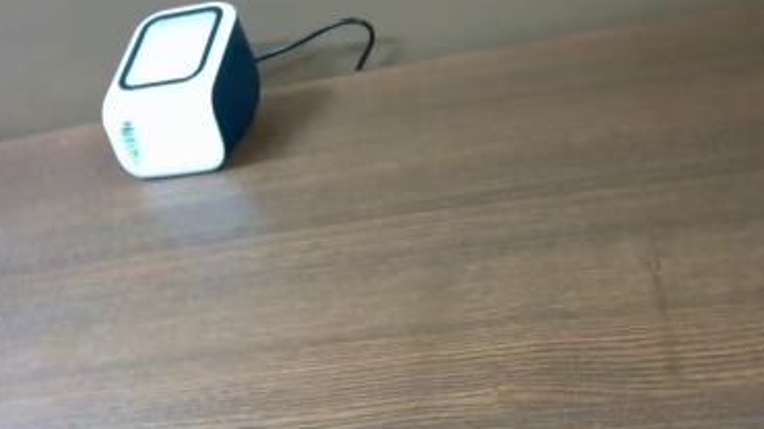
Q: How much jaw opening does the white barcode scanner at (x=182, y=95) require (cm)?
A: About 11.4 centimeters.
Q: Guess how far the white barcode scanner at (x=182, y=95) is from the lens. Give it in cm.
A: About 46.7 centimeters.
